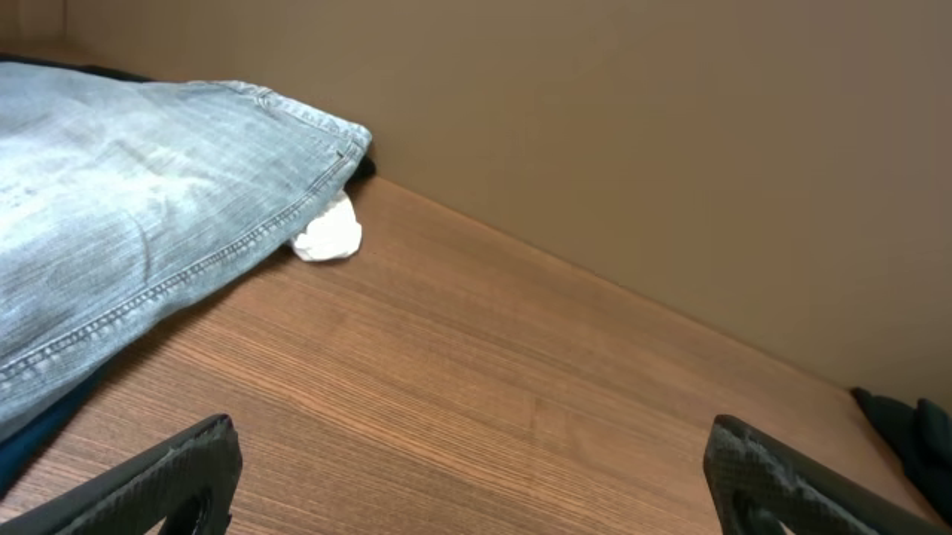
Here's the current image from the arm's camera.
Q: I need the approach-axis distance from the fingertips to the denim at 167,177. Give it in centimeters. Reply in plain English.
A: To be level with the denim at 167,177, the gripper must still advance 27.2 cm.
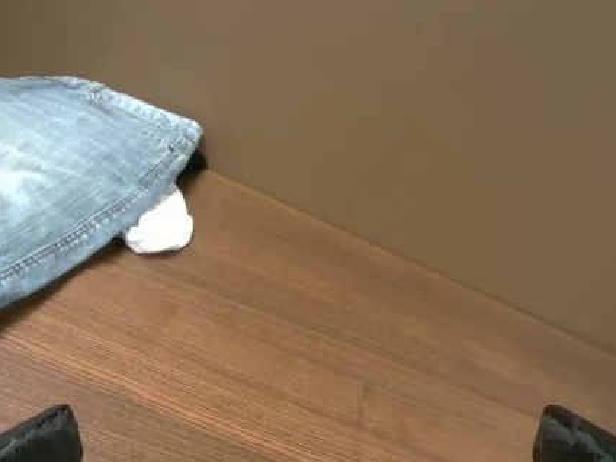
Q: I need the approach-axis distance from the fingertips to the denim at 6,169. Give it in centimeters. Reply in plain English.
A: To be level with the denim at 6,169, the gripper must still advance 27.4 cm.
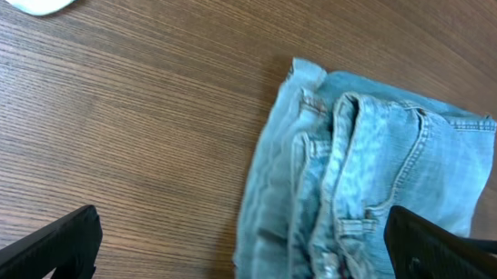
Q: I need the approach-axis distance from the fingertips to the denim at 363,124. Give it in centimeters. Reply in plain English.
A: To be level with the denim at 363,124, the gripper must still advance 10.8 cm.
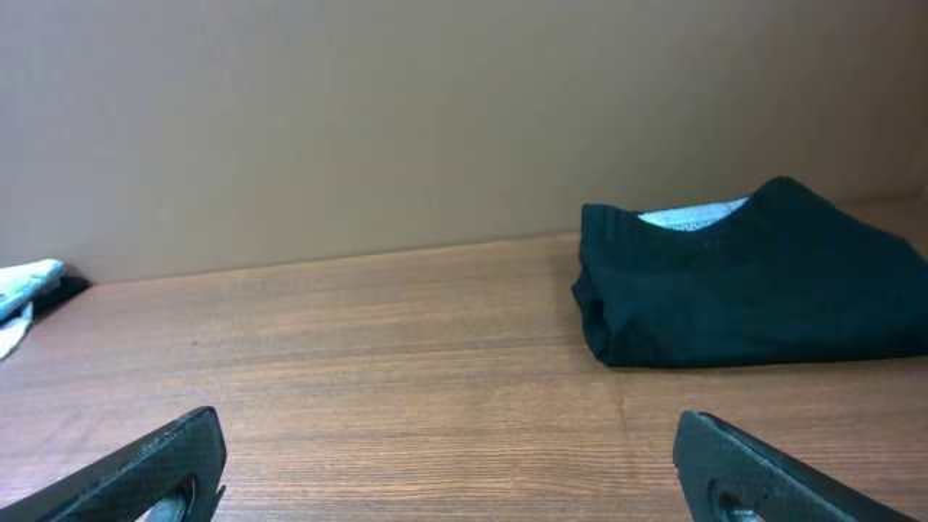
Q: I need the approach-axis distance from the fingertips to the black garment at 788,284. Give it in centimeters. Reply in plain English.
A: To be level with the black garment at 788,284, the gripper must still advance 27.5 cm.
